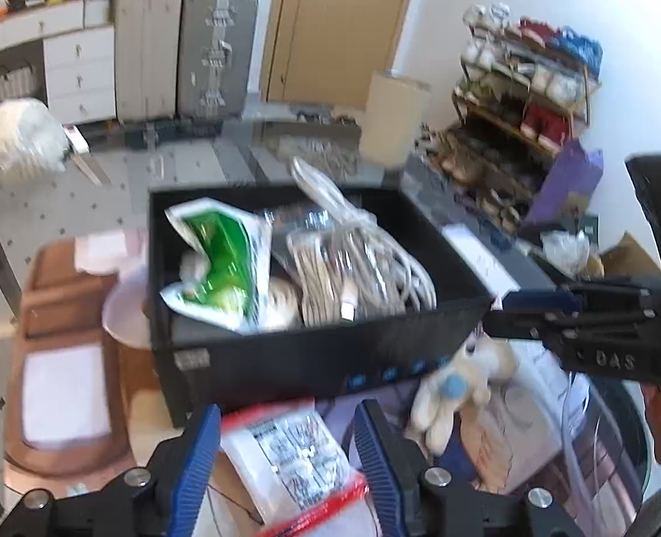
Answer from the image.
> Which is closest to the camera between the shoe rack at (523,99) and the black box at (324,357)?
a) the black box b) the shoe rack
a
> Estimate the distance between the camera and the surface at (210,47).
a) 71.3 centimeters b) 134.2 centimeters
b
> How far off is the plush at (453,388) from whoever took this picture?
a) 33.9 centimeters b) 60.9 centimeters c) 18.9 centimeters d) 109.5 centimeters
c
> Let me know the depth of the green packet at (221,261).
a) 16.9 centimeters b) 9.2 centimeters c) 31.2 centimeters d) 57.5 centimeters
a
